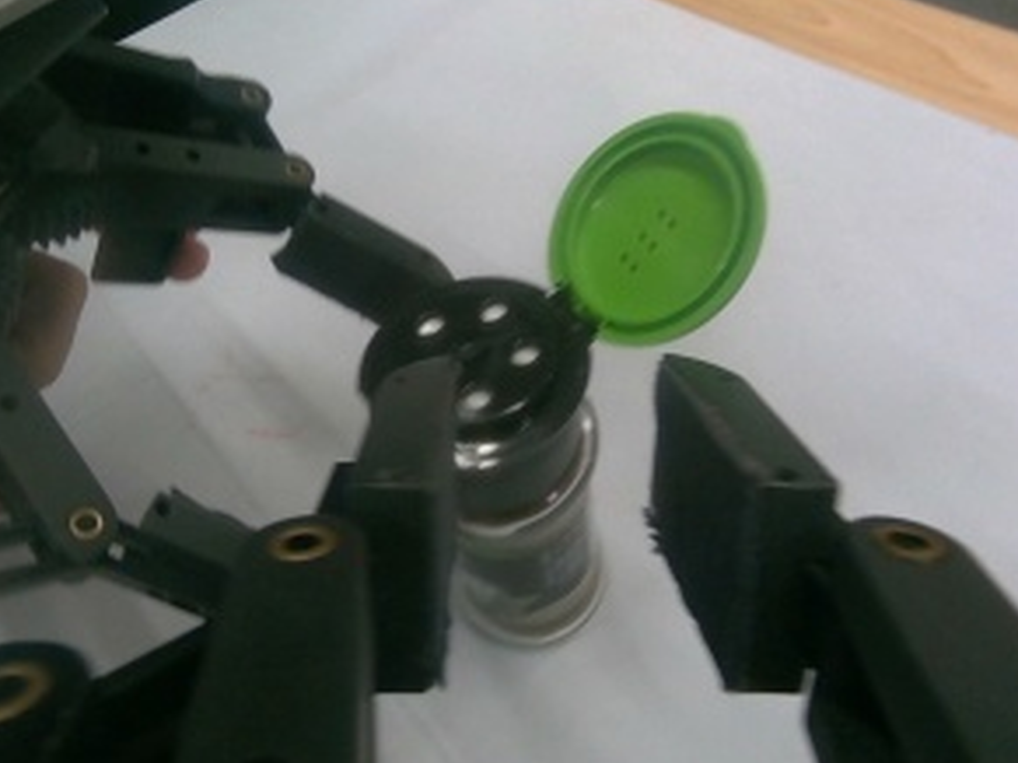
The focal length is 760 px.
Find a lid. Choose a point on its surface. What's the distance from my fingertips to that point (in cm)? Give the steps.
Where the fingertips would meet: at (548, 421), depth: about 11.2 cm
Lid: at (655, 229), depth: about 13.1 cm
Ahead = object depth - fingertip depth = 13.1 - 11.2 = 1.9 cm
Right of the fingertips: about 2.0 cm
Down from the fingertips: about -3.2 cm
Total distance = sqrt(ahead^2 + right^2 + down^2) = sqrt(1.9^2 + 2.0^2 + (-3.2)^2) = 4.2 cm
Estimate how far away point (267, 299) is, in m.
0.295
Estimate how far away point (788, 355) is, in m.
0.245
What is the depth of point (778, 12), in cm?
39.0
